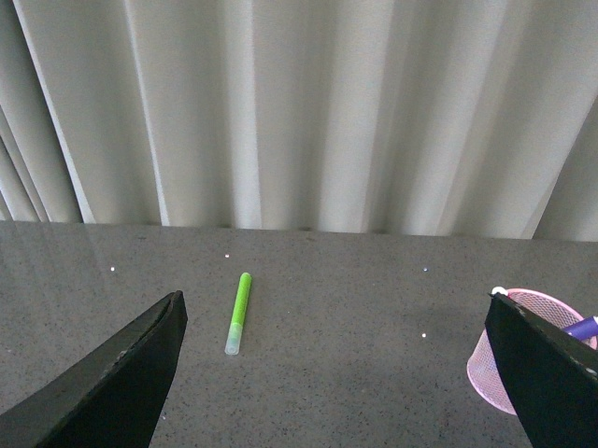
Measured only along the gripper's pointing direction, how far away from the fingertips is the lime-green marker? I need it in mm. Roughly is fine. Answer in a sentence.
The fingertips would draw level with the lime-green marker after a forward move of 234 mm.
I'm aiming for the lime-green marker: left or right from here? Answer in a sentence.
In the photo, the lime-green marker is found to the left of the gripper.
